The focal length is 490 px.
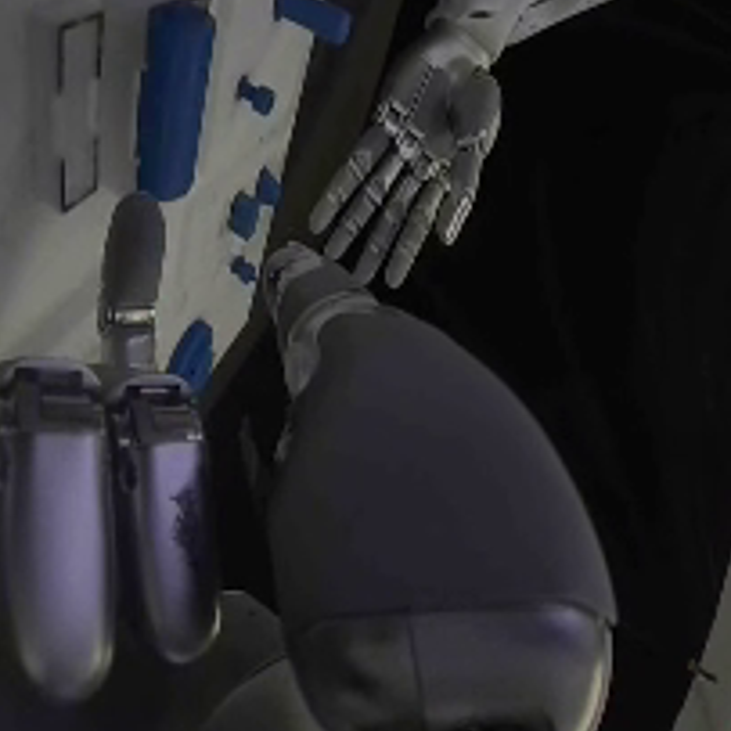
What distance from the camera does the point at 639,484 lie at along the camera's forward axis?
3.168ft

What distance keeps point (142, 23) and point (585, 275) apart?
0.899 meters

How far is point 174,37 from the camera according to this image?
5.25 inches

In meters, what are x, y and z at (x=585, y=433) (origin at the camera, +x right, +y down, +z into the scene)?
(0.438, 0.110, 0.942)

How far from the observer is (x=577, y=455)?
37.52 inches

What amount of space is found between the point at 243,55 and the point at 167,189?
0.099 metres

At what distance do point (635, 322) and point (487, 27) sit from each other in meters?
0.708

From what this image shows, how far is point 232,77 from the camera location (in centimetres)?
22.9

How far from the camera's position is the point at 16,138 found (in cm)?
11.1

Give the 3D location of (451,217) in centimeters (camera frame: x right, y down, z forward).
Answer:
(6.5, -8.3, 35.0)

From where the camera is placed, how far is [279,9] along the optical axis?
0.782 feet

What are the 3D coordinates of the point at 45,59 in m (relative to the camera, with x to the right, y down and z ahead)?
(-0.087, -0.071, 0.105)

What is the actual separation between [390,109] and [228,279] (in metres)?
0.173

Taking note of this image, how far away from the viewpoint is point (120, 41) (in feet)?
0.409

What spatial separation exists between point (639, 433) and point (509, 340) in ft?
1.067

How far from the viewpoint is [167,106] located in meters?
0.148

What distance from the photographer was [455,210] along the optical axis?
0.351 m

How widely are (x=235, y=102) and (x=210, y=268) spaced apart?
110mm
